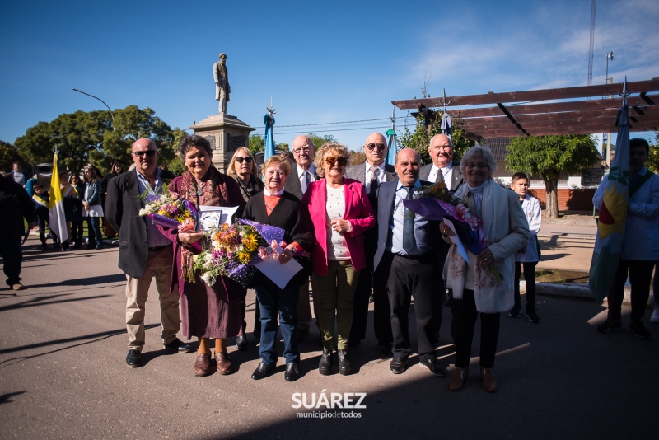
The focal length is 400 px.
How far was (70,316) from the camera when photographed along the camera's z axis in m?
5.73

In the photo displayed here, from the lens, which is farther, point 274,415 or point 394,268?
point 394,268

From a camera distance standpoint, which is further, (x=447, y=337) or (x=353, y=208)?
(x=447, y=337)

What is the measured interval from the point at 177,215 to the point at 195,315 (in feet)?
3.50

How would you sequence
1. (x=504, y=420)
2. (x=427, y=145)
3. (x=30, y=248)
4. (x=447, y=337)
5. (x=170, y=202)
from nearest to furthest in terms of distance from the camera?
(x=504, y=420) → (x=170, y=202) → (x=447, y=337) → (x=427, y=145) → (x=30, y=248)

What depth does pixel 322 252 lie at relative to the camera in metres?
3.97

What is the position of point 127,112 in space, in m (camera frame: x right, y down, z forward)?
(-21.50, -11.43, 42.06)

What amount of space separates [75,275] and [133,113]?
3938 centimetres

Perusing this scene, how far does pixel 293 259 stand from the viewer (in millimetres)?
3846

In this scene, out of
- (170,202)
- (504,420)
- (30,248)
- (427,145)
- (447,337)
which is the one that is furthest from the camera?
(30,248)

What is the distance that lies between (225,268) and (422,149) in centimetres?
680

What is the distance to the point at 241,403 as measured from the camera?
134 inches

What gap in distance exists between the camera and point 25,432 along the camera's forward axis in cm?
299

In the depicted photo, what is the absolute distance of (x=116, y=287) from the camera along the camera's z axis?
740 cm

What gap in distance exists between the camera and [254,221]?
3.91 meters

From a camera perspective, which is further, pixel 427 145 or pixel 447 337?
pixel 427 145

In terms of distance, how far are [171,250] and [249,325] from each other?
5.51 ft

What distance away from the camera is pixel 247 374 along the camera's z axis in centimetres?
396

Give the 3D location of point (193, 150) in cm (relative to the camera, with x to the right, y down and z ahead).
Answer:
(-134, -69, 392)

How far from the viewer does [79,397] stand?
348 cm

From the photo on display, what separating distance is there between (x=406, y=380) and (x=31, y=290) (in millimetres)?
6961

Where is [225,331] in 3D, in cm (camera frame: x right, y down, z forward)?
(-105, 112, 398)

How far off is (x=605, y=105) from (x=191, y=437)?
35.0ft
